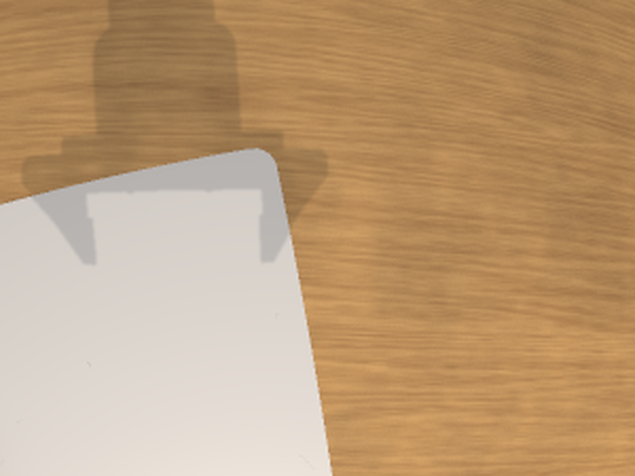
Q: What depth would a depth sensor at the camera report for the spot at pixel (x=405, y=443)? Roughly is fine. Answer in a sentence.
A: From the lens, the spot at pixel (x=405, y=443) is about 267mm away.
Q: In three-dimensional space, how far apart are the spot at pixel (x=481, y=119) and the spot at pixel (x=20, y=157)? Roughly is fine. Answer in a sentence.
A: The actual distance between the spot at pixel (x=481, y=119) and the spot at pixel (x=20, y=157) is close to 242mm.
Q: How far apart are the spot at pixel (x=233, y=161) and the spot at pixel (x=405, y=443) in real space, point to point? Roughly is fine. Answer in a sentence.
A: A string stretched from the spot at pixel (x=233, y=161) to the spot at pixel (x=405, y=443) would measure 166mm.
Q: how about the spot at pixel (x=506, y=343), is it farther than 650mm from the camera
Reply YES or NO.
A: NO
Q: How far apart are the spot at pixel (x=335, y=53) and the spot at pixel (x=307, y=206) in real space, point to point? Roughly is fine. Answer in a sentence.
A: Taking depth into account, the spot at pixel (x=335, y=53) and the spot at pixel (x=307, y=206) are 83mm apart.
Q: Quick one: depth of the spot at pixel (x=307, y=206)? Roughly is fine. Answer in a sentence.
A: The estimated depth of the spot at pixel (x=307, y=206) from the camera is 269mm.
